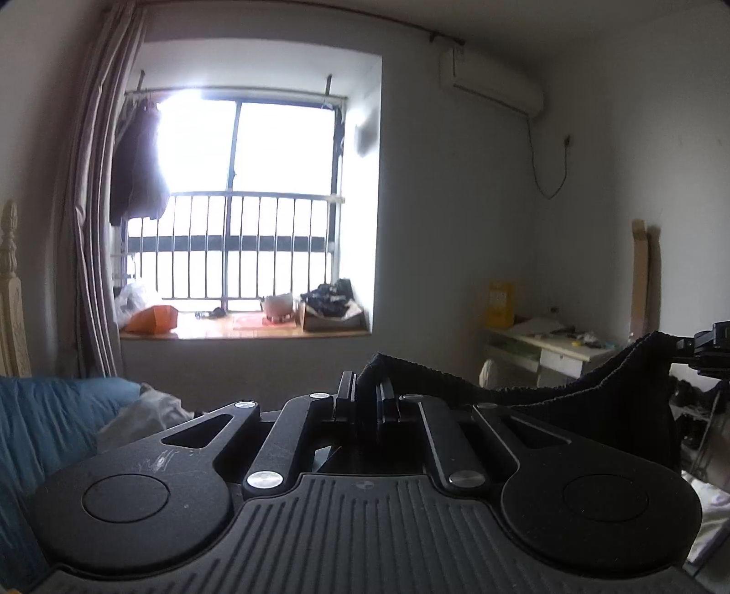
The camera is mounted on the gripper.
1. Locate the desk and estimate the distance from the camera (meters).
(x=537, y=343), 1.5 m
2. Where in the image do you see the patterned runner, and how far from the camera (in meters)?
Can't see any patterned runner.
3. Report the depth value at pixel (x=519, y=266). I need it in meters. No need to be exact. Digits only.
1.9
